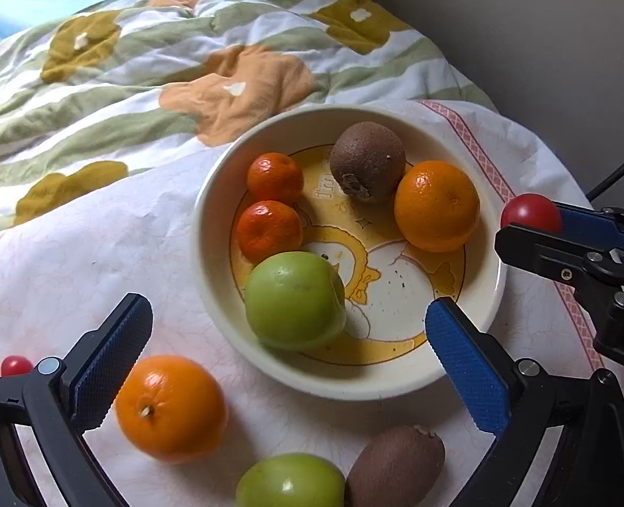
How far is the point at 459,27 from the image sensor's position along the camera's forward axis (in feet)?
2.186

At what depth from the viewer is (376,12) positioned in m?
0.594

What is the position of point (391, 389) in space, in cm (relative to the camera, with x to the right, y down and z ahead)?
(4.0, 7.0, 15.1)

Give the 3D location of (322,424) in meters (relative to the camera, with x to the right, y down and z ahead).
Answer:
(0.008, 0.102, 0.173)

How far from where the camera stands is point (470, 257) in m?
0.207

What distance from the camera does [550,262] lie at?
10.2 cm

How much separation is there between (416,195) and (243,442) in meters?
0.178

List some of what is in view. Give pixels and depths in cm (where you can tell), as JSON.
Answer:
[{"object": "kiwi", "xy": [394, 472], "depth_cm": 13.4}, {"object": "flowered quilt", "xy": [107, 83], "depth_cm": 50.1}, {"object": "green apple", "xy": [294, 301], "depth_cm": 14.8}, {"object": "small red tomato", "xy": [16, 365]}, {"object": "orange", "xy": [437, 206], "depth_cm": 17.7}, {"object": "cream bowl", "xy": [494, 298], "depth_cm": 17.3}]

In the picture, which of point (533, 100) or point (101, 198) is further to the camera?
point (533, 100)

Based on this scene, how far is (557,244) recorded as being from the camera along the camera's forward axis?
10.3cm

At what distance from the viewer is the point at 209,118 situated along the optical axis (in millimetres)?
487

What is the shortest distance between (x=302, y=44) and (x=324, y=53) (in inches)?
1.81

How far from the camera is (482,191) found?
0.667 ft

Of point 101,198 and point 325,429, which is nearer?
point 325,429

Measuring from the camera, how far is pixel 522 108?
63.0cm

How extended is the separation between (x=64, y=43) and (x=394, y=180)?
869 millimetres

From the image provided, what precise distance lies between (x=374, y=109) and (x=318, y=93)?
347 millimetres

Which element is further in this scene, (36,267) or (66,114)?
(66,114)
